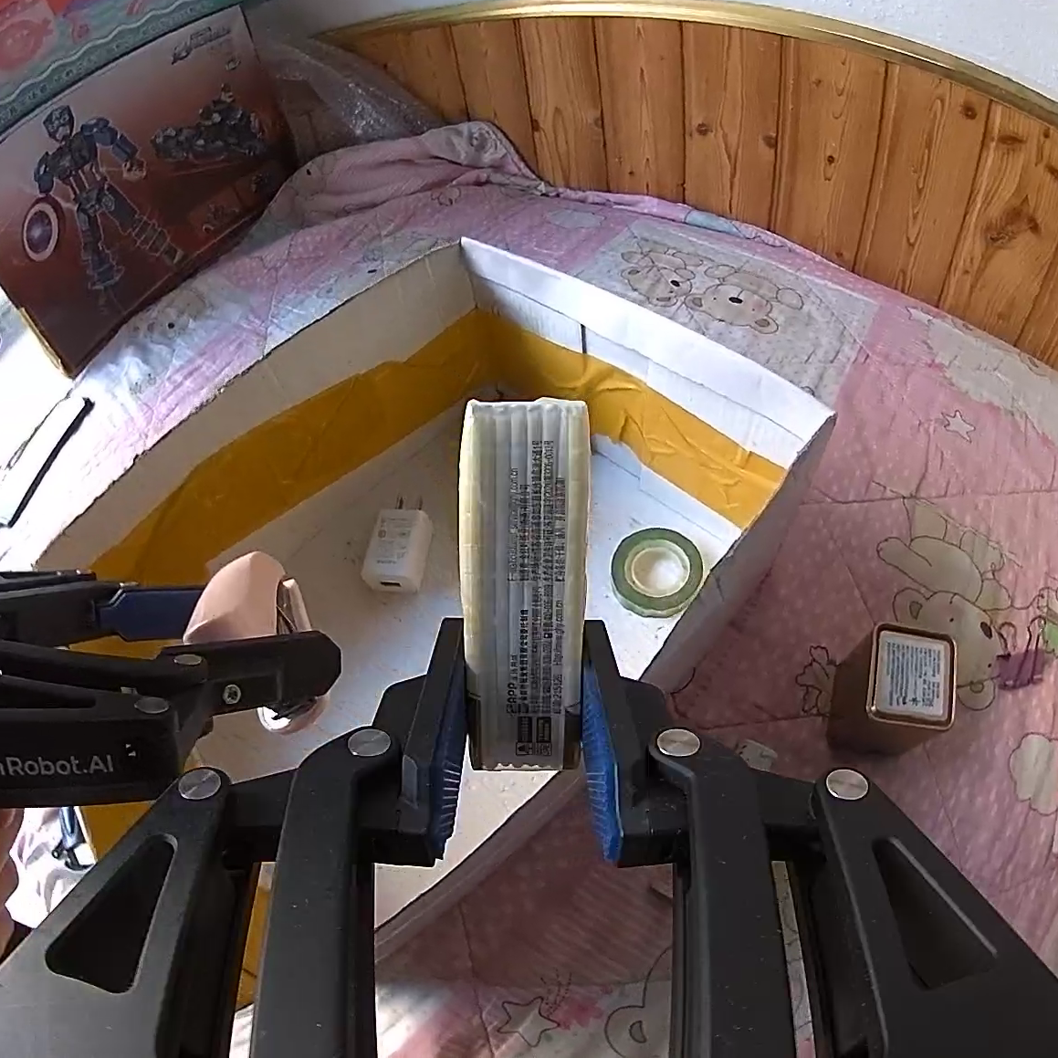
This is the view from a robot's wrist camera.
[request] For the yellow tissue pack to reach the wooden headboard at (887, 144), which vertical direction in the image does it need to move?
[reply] Up
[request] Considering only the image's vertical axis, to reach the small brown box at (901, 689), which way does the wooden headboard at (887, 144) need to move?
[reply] Down
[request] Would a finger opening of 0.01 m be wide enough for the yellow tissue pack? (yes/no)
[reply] No
